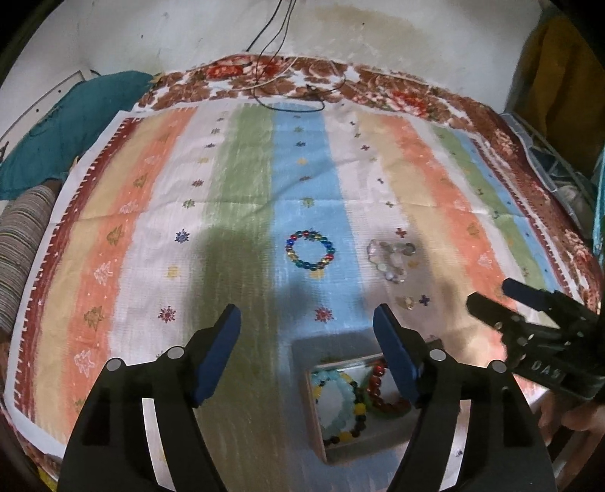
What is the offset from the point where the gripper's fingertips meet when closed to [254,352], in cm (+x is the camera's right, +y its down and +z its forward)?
(-5.6, 7.6, 9.9)

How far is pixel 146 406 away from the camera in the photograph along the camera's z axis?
0.165 m

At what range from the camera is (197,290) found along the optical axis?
0.259 meters

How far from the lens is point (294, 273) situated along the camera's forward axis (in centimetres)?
29.2

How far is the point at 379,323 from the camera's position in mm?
108

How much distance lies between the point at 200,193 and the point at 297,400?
330 millimetres

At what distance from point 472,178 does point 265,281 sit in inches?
23.57

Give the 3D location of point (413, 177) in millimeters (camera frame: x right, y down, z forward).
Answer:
(225, -151, 436)

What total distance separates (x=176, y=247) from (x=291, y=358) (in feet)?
0.692

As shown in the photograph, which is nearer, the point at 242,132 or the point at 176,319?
the point at 176,319

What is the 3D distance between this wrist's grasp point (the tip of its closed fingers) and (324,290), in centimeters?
15.6

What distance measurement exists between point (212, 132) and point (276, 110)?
7.39 inches

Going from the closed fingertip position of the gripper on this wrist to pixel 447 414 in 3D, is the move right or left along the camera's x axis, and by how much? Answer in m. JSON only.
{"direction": "right", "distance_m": 0.040}

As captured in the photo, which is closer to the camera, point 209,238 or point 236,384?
point 236,384

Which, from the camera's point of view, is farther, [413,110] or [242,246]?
[413,110]

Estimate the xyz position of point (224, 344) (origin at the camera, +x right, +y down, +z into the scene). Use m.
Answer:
(-0.036, 0.042, 0.093)

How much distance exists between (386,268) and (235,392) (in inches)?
9.71

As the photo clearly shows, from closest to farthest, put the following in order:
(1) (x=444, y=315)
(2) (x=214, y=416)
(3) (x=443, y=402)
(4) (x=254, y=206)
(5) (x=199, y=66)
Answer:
(3) (x=443, y=402)
(2) (x=214, y=416)
(1) (x=444, y=315)
(4) (x=254, y=206)
(5) (x=199, y=66)

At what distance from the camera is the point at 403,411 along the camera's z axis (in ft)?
0.666

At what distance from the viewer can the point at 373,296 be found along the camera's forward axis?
28.6 centimetres

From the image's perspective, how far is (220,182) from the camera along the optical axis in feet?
1.198

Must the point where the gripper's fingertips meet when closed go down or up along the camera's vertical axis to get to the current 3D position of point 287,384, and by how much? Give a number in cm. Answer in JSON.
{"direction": "down", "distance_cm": 10.7}

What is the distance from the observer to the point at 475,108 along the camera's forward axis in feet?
2.371

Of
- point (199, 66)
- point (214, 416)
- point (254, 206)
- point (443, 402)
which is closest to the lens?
point (443, 402)

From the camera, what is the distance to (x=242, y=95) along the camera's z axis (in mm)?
570

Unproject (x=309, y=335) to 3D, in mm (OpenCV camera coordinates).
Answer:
(3, 96, 250)

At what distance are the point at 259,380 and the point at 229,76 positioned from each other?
2.878 ft
